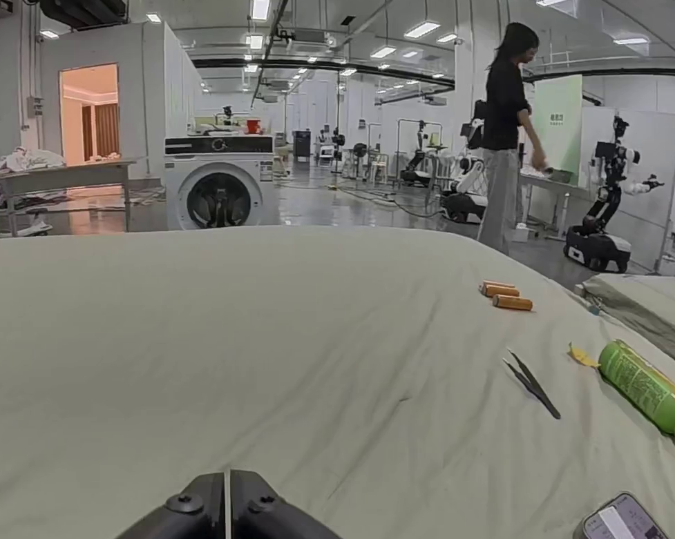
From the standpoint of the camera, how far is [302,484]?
10.34 inches

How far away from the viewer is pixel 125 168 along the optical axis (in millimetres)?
1918

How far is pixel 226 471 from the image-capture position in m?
0.26

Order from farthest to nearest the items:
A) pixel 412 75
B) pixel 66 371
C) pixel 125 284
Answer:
1. pixel 412 75
2. pixel 125 284
3. pixel 66 371

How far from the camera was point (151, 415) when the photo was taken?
308 mm

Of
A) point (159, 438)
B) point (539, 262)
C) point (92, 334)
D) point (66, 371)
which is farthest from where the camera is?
point (539, 262)

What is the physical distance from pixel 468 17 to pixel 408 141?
284.1 centimetres

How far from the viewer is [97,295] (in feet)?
1.78

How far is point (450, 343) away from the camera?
0.51m

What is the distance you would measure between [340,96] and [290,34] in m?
1.74

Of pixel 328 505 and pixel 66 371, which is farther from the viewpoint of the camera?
pixel 66 371

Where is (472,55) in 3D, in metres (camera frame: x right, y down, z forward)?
(2.606, -3.781, 6.294)

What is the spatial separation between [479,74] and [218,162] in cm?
622.5

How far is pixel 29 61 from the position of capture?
15.336 feet

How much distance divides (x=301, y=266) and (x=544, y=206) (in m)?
5.89

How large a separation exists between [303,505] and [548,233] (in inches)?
222.52

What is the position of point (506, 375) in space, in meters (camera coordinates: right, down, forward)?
(0.209, 0.119, 0.443)

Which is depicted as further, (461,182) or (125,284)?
(461,182)

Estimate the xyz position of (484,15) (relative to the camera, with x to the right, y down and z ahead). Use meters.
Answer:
(2.931, -4.546, 6.049)

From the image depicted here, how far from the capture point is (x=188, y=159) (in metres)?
1.94

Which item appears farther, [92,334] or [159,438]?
[92,334]

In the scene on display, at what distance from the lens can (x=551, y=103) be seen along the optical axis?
481.3 centimetres

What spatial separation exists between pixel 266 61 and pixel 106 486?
26.957 feet
